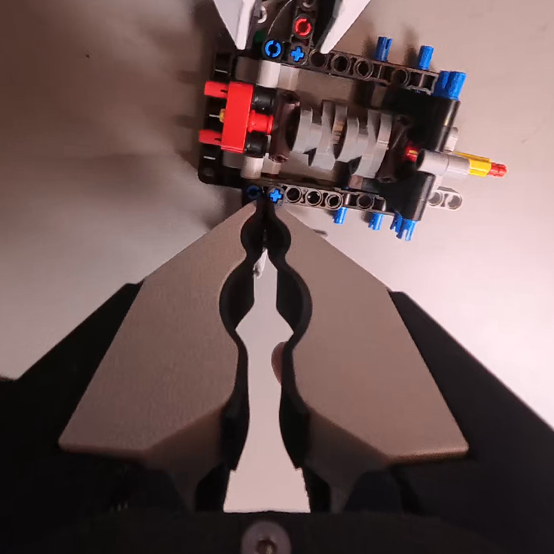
Q: For the log: distance between the surface at column 82, row 6 and the surface at column 6, row 45?
[A] 2.7 inches [B] 1.3 inches
A: B
Q: is the surface at column 168, row 243 further away than 10 inches from cam
[A] Yes [B] No
A: B
Q: Compute the depth of the surface at column 82, row 6 in camera coordinates.
[A] 14.6 inches [B] 9.3 inches [C] 5.9 inches
A: C
Q: What's the depth to the surface at column 6, row 45?
[A] 10.4 inches [B] 6.0 inches
A: B
